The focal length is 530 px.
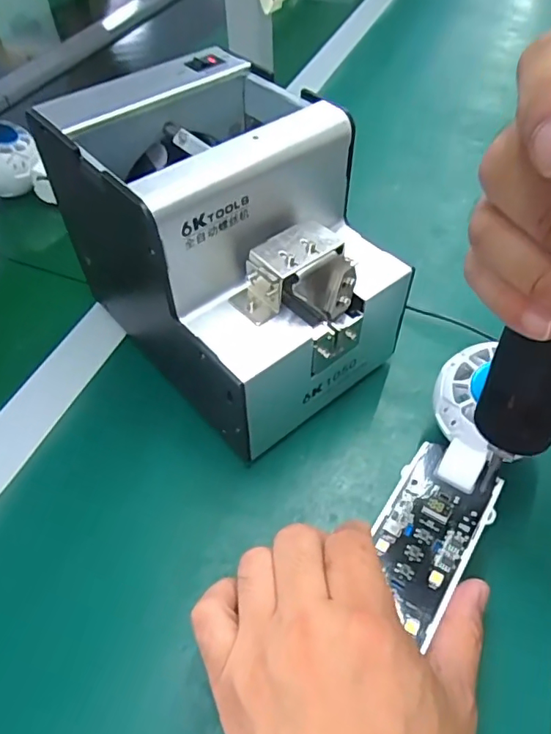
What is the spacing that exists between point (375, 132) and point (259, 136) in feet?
1.044

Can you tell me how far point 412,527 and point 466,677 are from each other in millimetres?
68

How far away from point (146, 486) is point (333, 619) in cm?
16.4

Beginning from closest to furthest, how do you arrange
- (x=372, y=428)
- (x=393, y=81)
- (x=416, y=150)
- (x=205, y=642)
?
(x=205, y=642) → (x=372, y=428) → (x=416, y=150) → (x=393, y=81)

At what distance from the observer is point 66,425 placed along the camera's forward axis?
1.079ft

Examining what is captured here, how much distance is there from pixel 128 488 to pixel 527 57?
0.929 feet

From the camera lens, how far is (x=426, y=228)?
44.5 centimetres

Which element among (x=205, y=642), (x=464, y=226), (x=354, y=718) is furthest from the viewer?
(x=464, y=226)

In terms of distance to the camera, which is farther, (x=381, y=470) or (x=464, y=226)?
(x=464, y=226)

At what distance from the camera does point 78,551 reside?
29.7 centimetres

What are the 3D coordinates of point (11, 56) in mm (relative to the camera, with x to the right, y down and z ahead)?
(-555, -654, 1112)

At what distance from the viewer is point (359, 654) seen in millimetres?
181

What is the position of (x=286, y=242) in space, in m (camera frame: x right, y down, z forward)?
(0.005, -0.064, 0.271)

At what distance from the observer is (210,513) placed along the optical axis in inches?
11.81

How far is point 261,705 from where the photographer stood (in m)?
0.189

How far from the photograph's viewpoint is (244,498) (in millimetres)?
298

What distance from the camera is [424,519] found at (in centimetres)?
26.4

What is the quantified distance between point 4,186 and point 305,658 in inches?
18.16

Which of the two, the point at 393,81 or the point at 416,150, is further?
the point at 393,81

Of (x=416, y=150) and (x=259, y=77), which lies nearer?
(x=259, y=77)

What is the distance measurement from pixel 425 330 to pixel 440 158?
0.766ft

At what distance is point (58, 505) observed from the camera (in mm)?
308

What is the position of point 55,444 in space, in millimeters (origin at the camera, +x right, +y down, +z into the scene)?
(-134, 47, 321)
